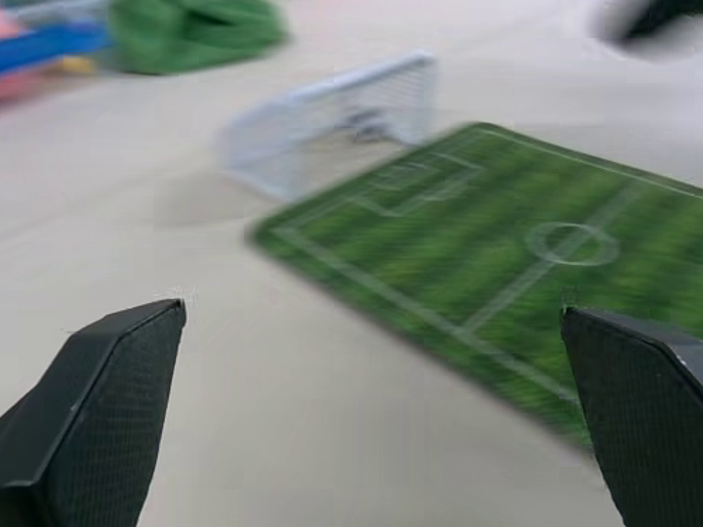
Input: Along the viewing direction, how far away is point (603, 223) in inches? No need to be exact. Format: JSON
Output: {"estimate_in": 11}
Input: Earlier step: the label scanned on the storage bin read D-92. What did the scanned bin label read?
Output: It read D-92.
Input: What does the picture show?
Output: A gripper's two dark fingers are above a pale surface with a green toy soccer field mat, a small white goal and some blurry colored items behind.
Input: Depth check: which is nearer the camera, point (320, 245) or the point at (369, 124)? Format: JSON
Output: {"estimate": "point (320, 245)"}
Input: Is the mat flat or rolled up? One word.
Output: Flat
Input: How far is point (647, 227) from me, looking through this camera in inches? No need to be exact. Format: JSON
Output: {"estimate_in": 10}
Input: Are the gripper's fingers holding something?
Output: No, there is nothing between the fingers.
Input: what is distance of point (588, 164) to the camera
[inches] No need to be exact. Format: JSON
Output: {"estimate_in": 13}
